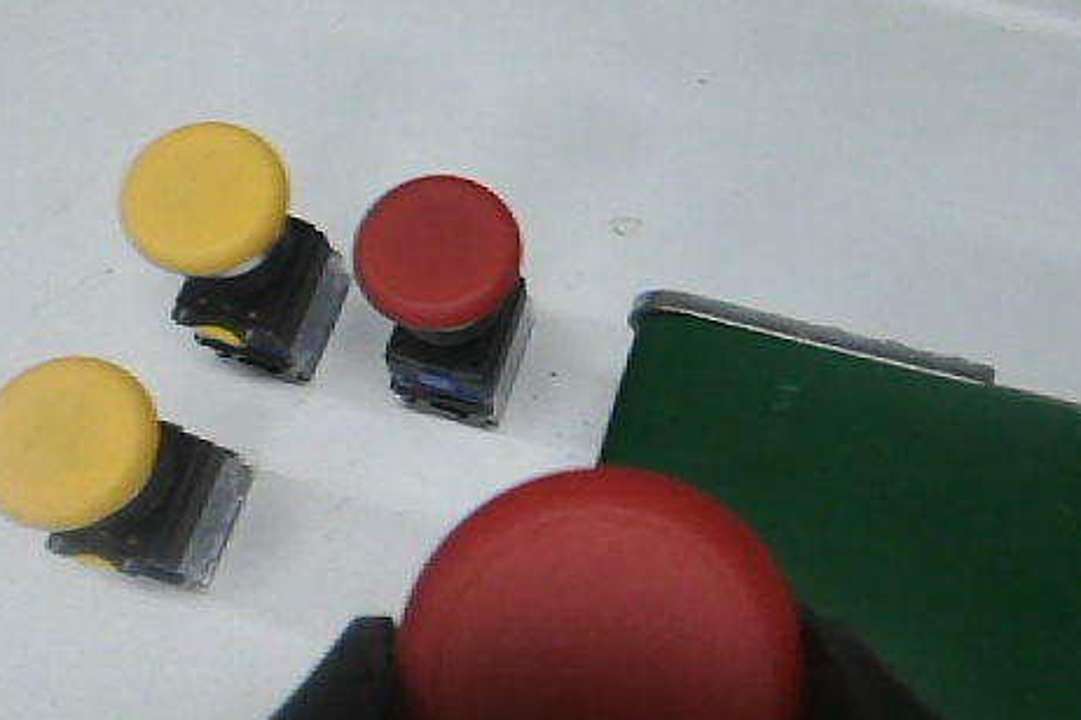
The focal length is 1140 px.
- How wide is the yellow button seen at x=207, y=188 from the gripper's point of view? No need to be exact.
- 4 centimetres.
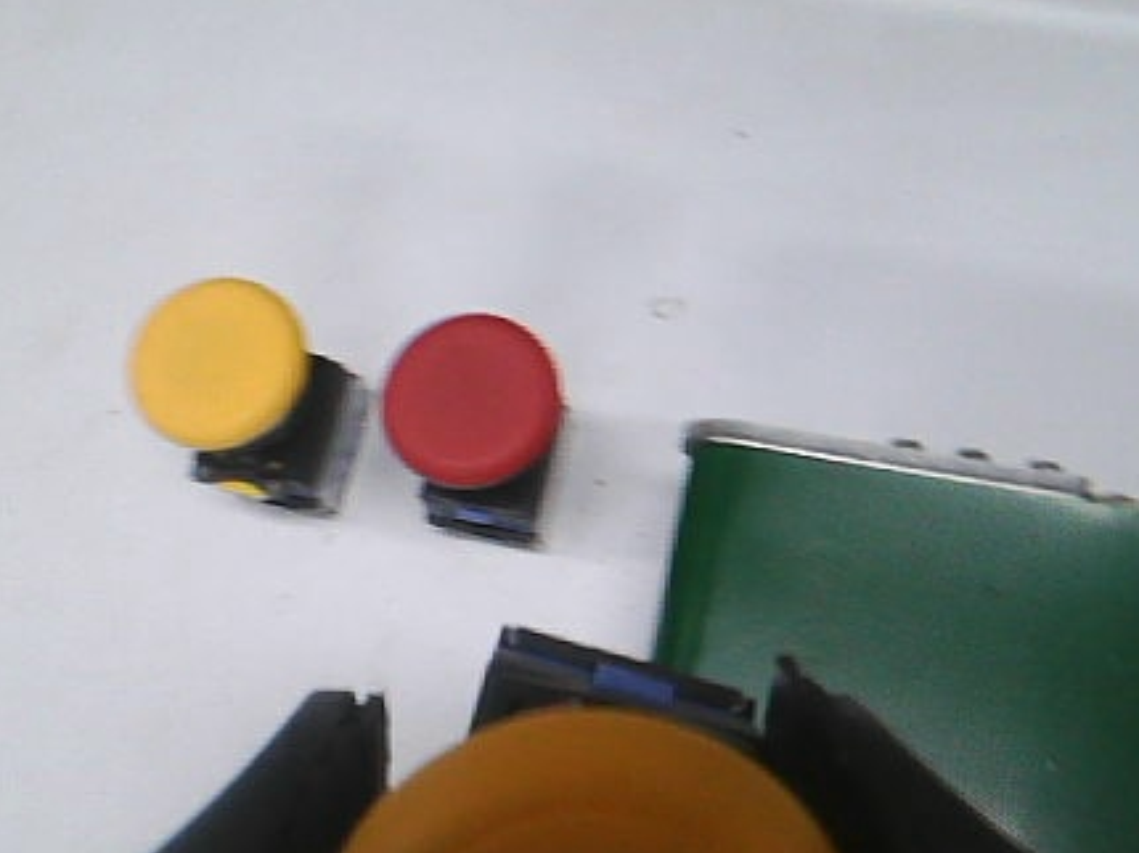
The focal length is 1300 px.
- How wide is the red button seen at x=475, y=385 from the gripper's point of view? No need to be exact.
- 4 centimetres.
